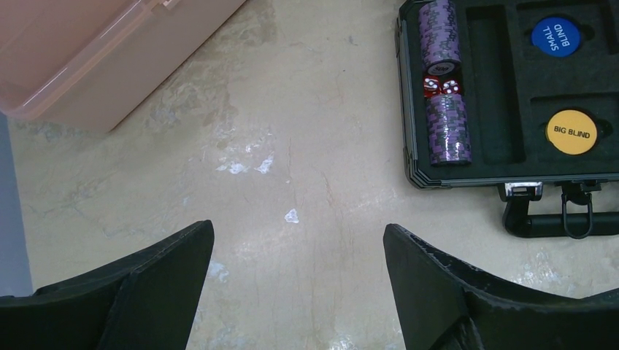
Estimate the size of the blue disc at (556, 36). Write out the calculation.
True size ≈ 4.9 cm
Edges: (536, 26), (578, 47)
Size in the image = √((578 − 536)² + (47 − 26)²) = 47 px
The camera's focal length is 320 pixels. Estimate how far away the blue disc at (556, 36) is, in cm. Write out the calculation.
Distance from the camera = focal length × true size ÷ size in the image = 320 × 4.9 ÷ 47 = 33.4 cm
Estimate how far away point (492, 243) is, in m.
0.349
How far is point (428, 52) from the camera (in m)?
0.324
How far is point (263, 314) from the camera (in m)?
0.360
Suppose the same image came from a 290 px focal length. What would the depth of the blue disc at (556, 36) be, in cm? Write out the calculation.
Distance from the camera = focal length × true size ÷ size in the image = 290 × 4.9 ÷ 47 = 30.2 cm
